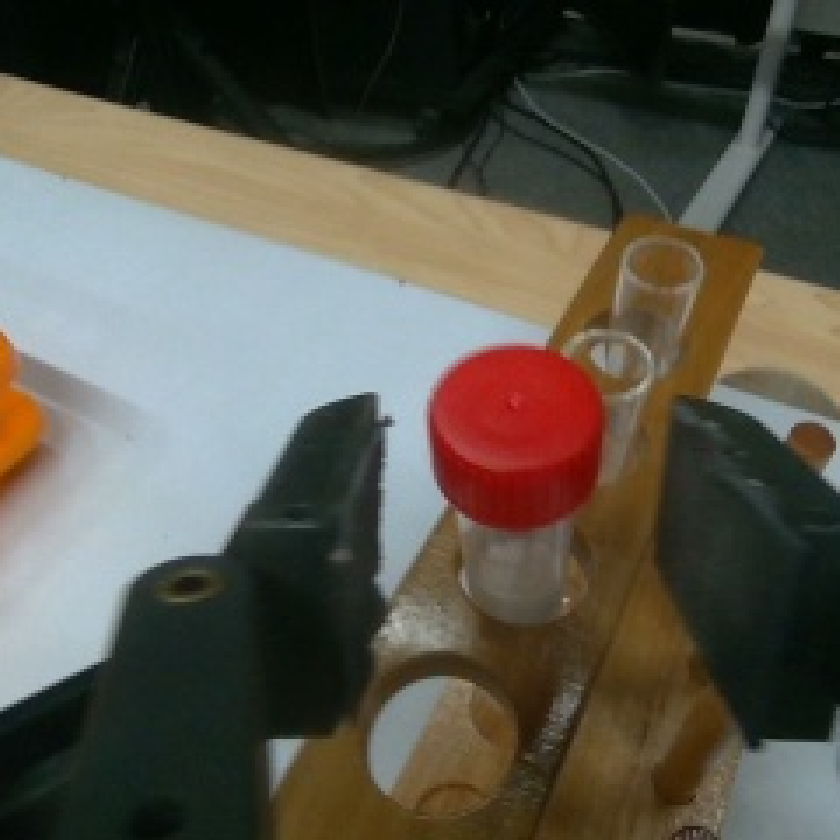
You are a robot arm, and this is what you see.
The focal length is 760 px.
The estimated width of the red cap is 1.9 centimetres.
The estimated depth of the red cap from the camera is 8.9 centimetres.
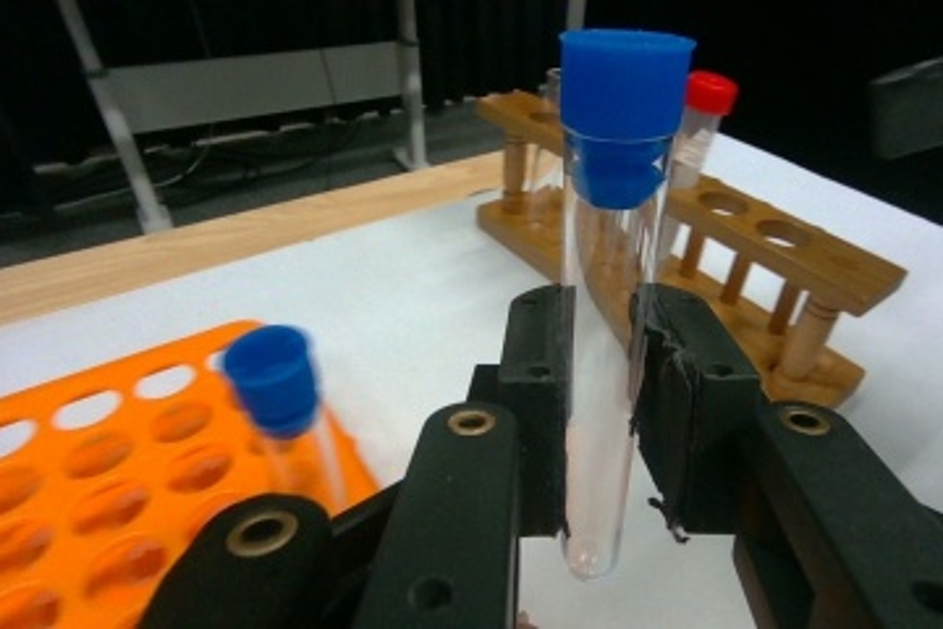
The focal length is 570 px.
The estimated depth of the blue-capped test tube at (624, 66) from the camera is 5.6 centimetres.
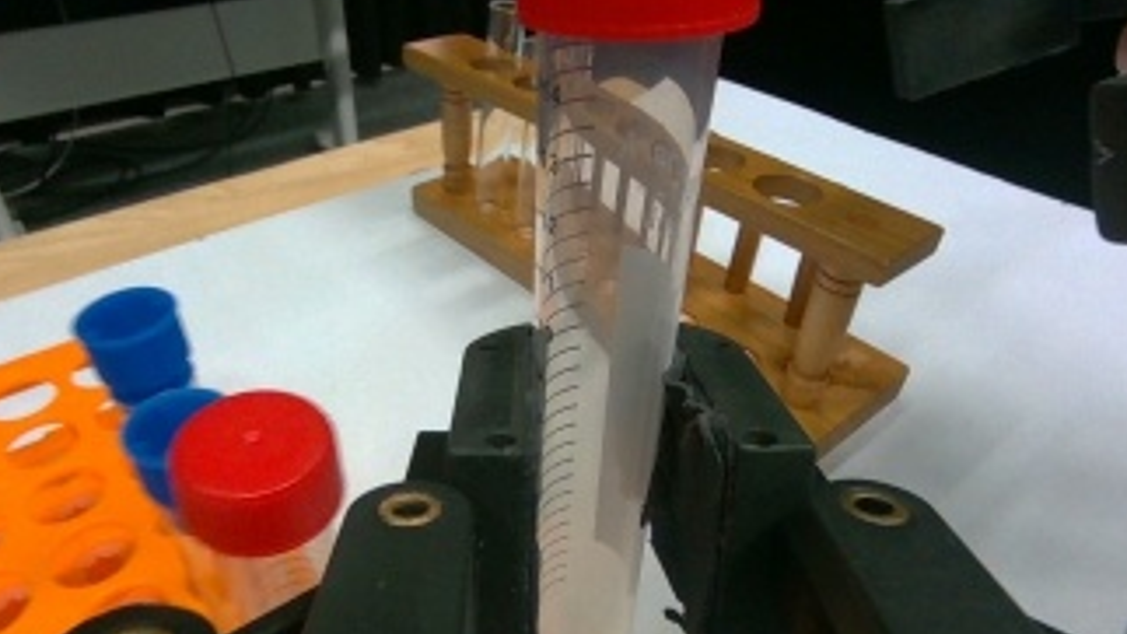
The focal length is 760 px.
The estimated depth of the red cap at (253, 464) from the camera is 9.4 centimetres.
